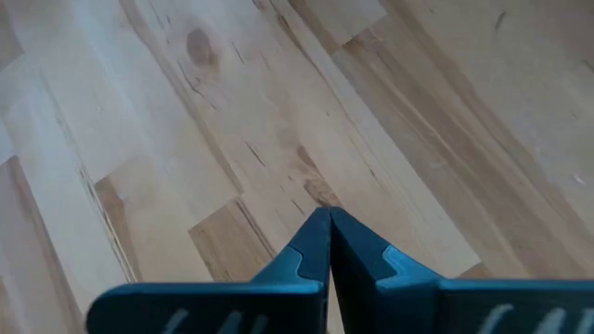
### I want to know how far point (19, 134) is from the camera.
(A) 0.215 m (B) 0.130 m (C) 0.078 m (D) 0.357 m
A

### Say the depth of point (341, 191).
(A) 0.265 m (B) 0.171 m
B

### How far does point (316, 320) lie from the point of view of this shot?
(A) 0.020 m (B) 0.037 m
B

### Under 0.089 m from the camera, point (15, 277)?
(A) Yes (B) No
B

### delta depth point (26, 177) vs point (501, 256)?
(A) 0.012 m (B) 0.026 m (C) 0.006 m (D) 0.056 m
D

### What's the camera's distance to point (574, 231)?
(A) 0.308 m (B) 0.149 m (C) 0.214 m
B

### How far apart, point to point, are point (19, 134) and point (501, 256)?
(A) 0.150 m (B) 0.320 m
B

